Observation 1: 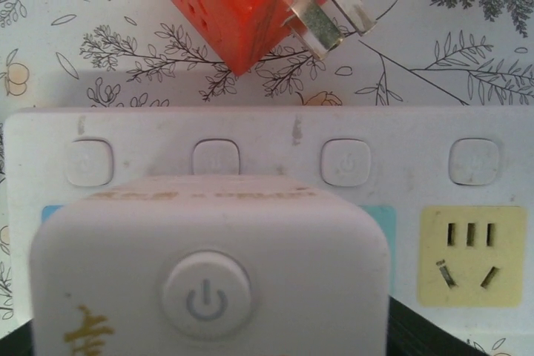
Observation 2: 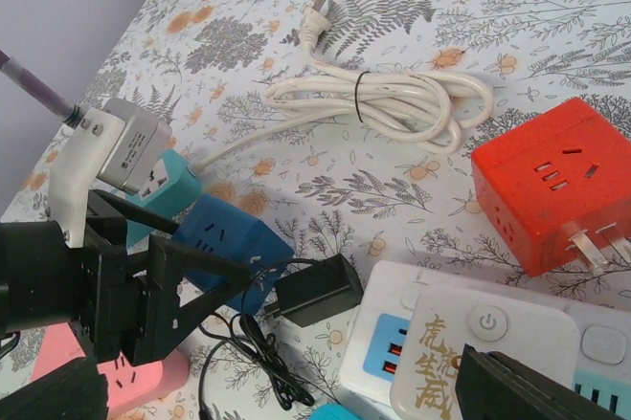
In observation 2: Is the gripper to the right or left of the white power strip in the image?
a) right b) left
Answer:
b
